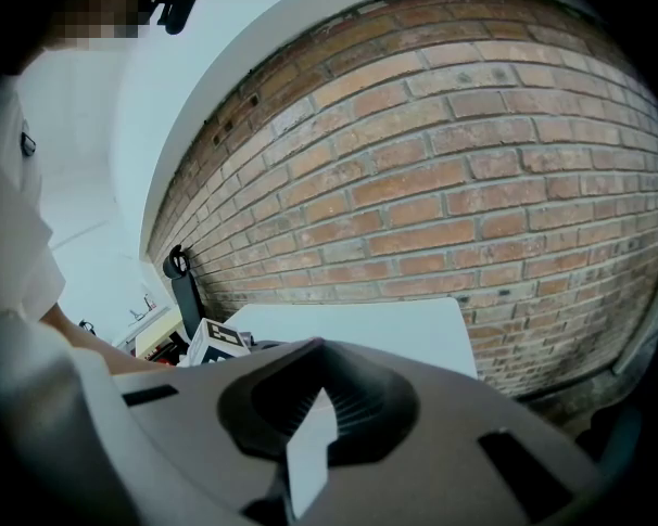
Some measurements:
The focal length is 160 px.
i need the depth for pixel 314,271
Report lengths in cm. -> Estimated at 46.3 cm.
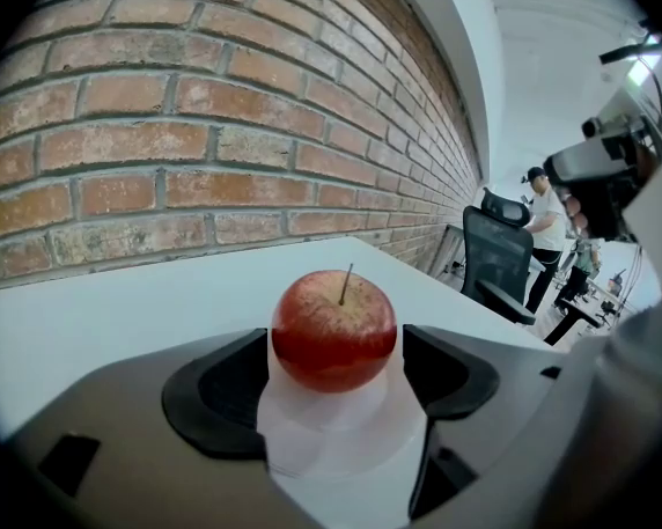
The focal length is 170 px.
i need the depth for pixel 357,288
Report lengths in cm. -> Estimated at 8.8 cm.
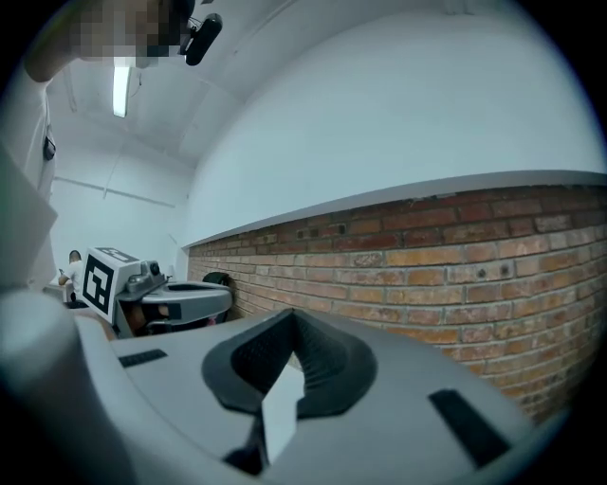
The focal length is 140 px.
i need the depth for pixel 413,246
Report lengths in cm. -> Estimated at 36.3 cm.
